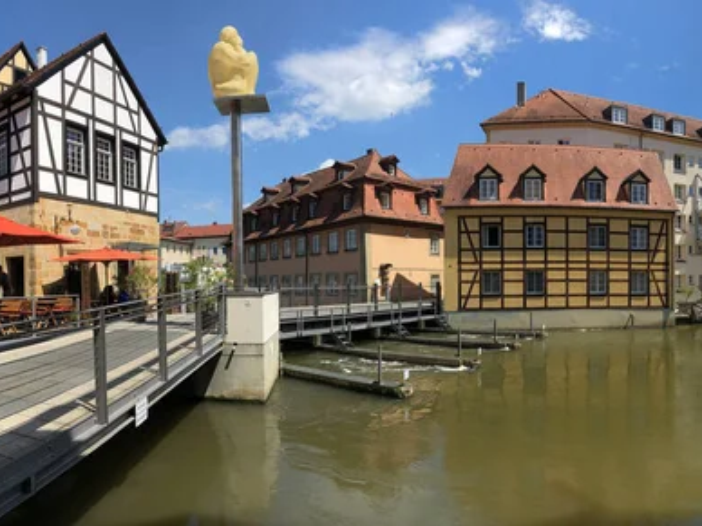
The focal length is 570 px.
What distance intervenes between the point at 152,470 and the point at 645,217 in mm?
31051

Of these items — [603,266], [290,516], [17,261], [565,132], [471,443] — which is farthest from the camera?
[565,132]

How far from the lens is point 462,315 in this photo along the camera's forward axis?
2922cm

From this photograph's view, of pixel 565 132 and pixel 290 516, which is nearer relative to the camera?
pixel 290 516

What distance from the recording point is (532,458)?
8546 mm

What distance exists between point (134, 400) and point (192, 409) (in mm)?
4681

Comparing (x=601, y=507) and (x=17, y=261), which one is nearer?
(x=601, y=507)

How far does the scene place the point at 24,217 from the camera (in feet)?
52.8

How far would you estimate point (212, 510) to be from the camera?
6287 mm

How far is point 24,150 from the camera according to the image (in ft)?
53.3

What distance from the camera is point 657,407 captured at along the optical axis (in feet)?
40.4

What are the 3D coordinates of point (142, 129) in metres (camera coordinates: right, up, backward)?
(-7.86, 5.03, -20.51)

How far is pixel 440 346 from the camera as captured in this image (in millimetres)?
22245

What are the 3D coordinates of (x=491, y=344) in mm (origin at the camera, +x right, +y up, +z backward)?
(5041, -2978, -21351)

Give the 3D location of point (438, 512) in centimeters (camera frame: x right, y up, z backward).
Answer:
(96, -280, -649)

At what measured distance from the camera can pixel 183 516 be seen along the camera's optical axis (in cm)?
607

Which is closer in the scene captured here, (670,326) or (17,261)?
(17,261)

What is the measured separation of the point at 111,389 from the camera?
660 centimetres

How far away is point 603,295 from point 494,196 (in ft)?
25.4

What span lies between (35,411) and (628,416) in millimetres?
10482

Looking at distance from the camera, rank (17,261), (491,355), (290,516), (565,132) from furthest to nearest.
1. (565,132)
2. (491,355)
3. (17,261)
4. (290,516)

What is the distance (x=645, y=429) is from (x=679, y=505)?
12.3ft

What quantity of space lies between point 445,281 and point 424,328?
3.41 m
